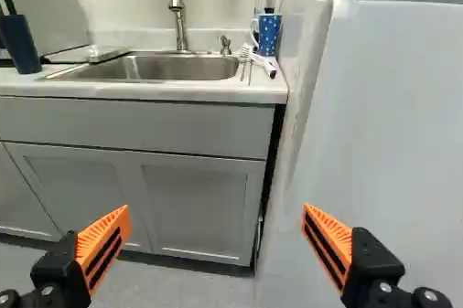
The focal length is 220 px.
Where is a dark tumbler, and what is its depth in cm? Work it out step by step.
Location: (19, 45)
Edge pixels: (6, 48), (32, 39)
Span in pixels = sqrt((32 - 6)^2 + (48 - 39)^2) = 28 px
Real span ≈ 7.8 cm
Distance = focal length * real span / span in pixels = 220 * 7.8 / 28 = 61.3 cm
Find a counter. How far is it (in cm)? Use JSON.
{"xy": [143, 91], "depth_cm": 55.7}
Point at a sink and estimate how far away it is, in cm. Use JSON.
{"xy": [156, 68], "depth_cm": 96.0}
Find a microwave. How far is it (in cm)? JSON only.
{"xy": [45, 7], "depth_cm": 79.4}
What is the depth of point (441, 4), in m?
0.284
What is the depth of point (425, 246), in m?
0.520
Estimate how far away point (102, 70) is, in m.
0.818
